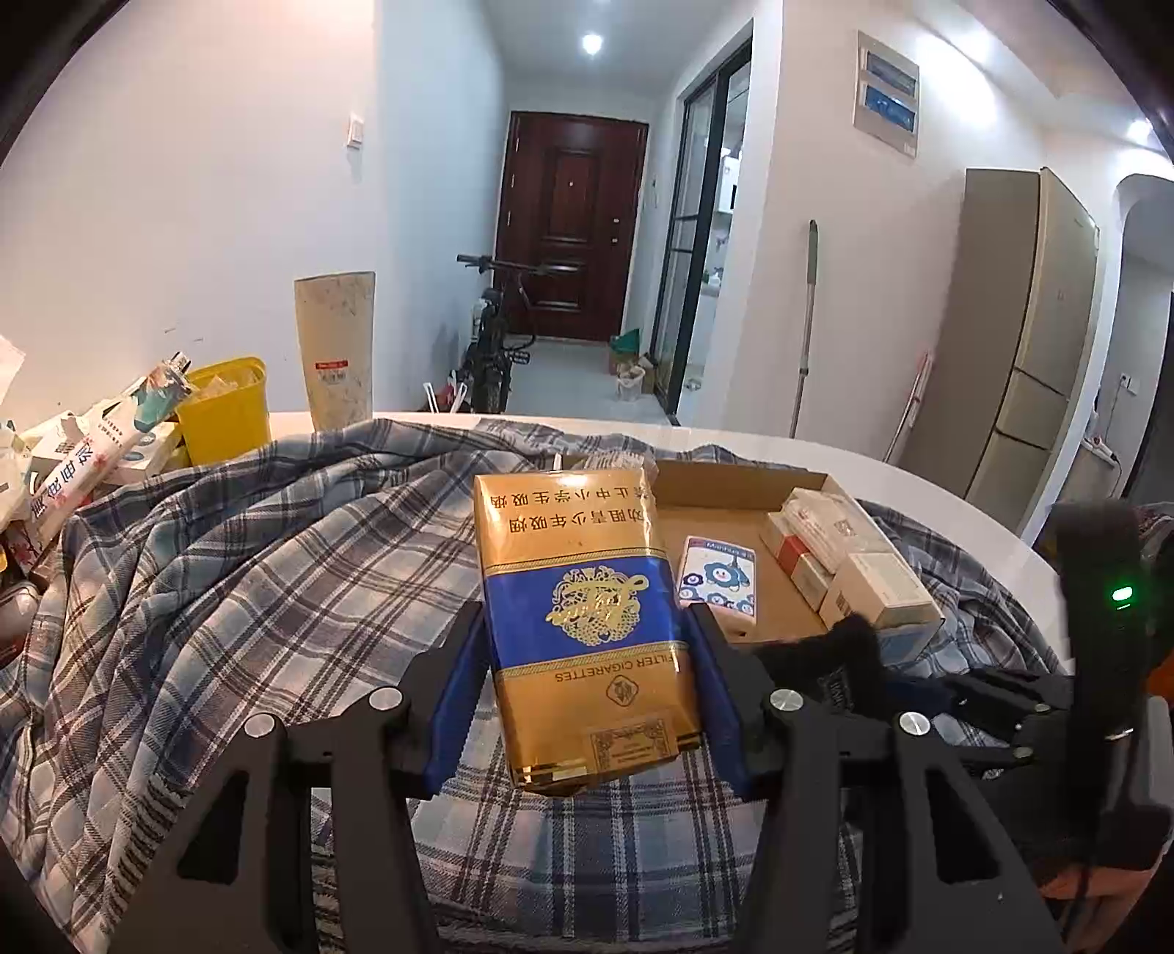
Q1. Pulling the tall white cup at [336, 306] toward the side edge of the photo it's farthest from: left or right?
A1. right

Q2. Taking max over x of the image's centre point and the plaid cloth at [283, 581], which would be picked, the centre or the object?
A2. the centre

